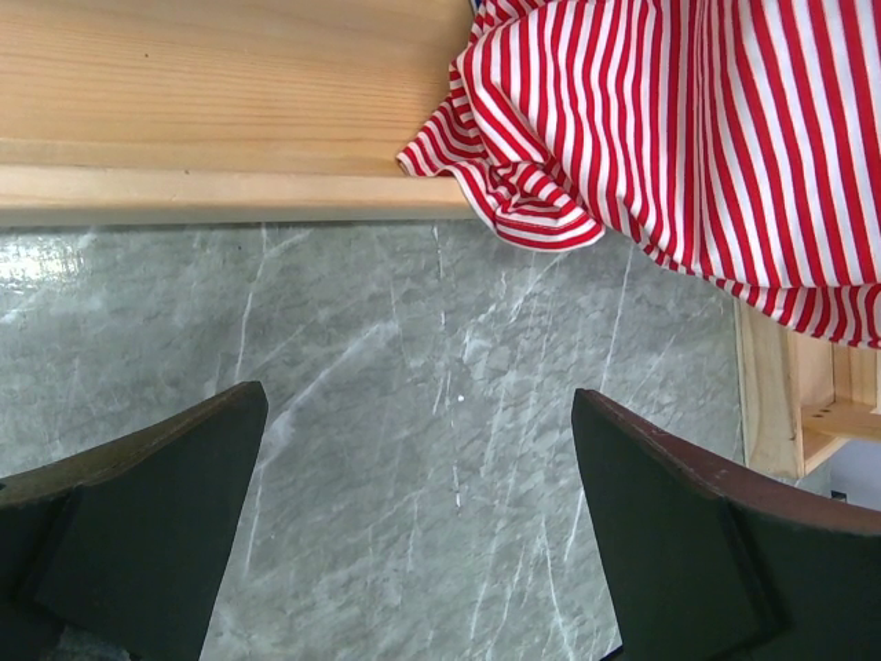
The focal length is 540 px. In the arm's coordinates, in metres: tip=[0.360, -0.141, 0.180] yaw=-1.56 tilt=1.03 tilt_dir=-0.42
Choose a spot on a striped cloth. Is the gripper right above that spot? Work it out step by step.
Striped cloth: at (705, 130)
Going straight down, the gripper lands at: (253, 368)
Gap right in the image ≈ 0.136 m
Gap up in the image ≈ 0.106 m
Image right, in the arm's axes = (cos(yaw), sin(yaw)) = (cos(-1.56), sin(-1.56)) = (0.011, -1.000)
Image up, in the arm's axes = (-sin(yaw), cos(yaw)) = (1.000, 0.011)
Move = gap right × image right + gap up × image up = 0.136 × (0.011, -1.000) + 0.106 × (1.000, 0.011) = (0.107, -0.135) m
Goal = tip + move = (0.360, -0.141) + (0.107, -0.135) = (0.467, -0.276) m
Distance to move = √(0.107² + (-0.135)²) = 0.172 m
Lined up (within 0.02 m)? 0.172 ≥ 0.02, so no
